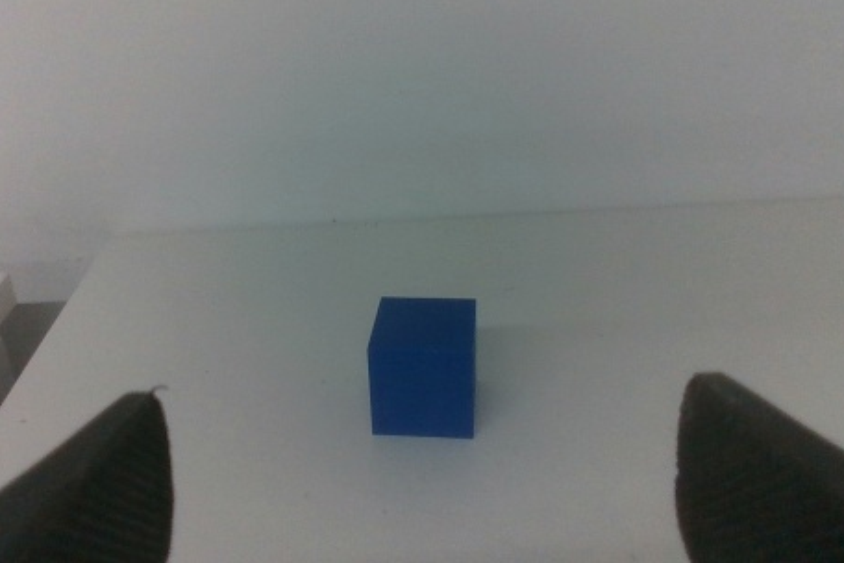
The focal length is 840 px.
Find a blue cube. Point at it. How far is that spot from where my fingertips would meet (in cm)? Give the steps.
Where the fingertips would meet: pixel (423, 448), depth ≈ 11.9 cm
Blue cube: pixel (422, 330), depth ≈ 40.6 cm
Forward = object depth − fingertip depth = 40.6 − 11.9 = 28.7 cm
Right of the fingertips ≈ 0.9 cm
Down from the fingertips ≈ 1.8 cm
Total distance = √(forward² + right² + down²) = √(28.7² + 0.9² + 1.8²) = 28.8 cm
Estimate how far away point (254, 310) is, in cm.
53.2
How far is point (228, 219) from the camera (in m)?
0.639
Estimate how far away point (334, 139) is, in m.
0.612
